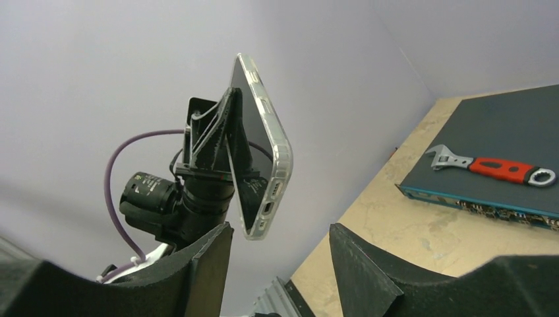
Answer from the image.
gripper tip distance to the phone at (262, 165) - 3.1 cm.
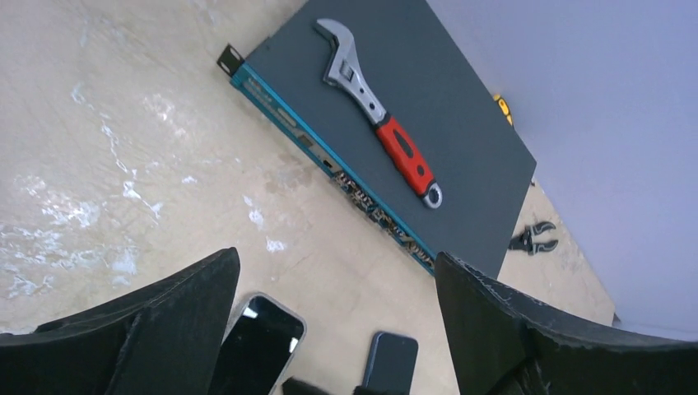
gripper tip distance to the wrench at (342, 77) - 27.8 cm.
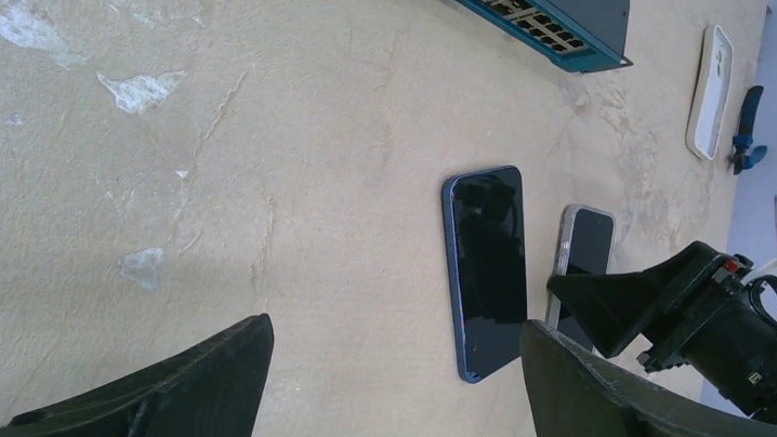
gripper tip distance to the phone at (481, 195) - 17.7 cm.
